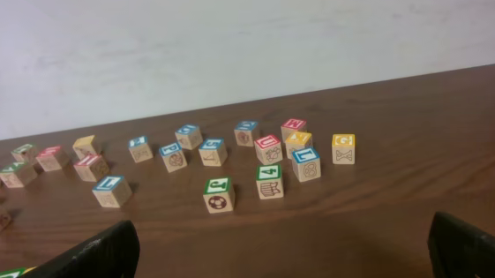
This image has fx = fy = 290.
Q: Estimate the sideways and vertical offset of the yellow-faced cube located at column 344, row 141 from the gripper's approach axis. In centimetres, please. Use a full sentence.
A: The in-plane displacement from the gripper axis to the yellow-faced cube located at column 344, row 141 amounts to 8.8 centimetres right and 9.3 centimetres down.
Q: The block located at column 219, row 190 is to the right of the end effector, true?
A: No.
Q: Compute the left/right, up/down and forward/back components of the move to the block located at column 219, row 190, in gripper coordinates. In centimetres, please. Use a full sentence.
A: Measured from the fingertips in the gripper's frame, the block located at column 219, row 190 lies 7.0 centimetres left, 12.2 centimetres down and 20.8 centimetres forward.
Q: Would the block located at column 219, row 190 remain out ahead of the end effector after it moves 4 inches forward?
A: Yes.
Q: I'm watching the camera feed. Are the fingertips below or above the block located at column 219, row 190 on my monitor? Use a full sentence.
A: The fingertips appear below the block located at column 219, row 190 in the image.
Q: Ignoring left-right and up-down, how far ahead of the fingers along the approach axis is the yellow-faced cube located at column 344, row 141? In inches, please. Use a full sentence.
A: The approach-axis offset between the TCP and the yellow-faced cube located at column 344, row 141 is 11.0 inches.
